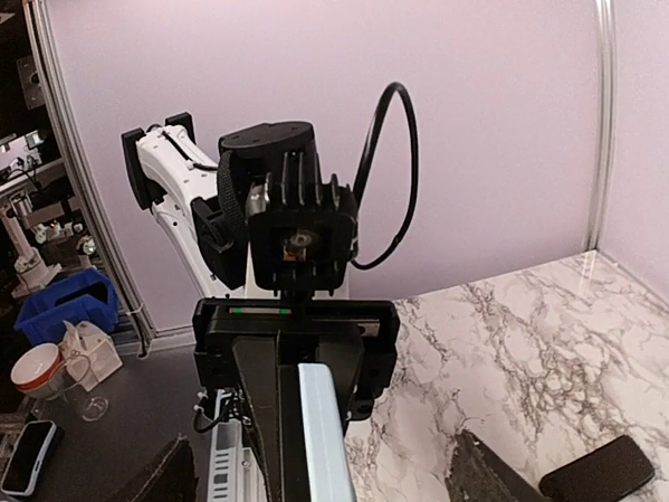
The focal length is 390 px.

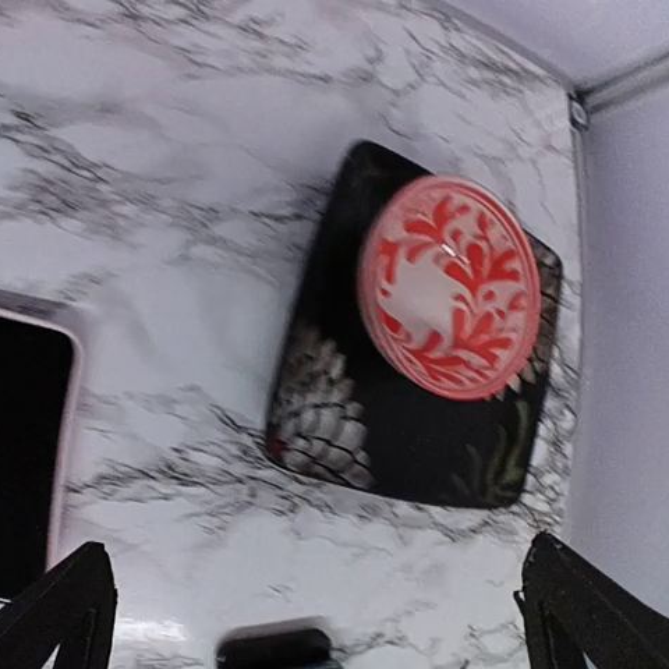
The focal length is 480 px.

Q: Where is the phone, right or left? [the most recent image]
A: Left
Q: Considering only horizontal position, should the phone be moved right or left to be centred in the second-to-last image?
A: Left
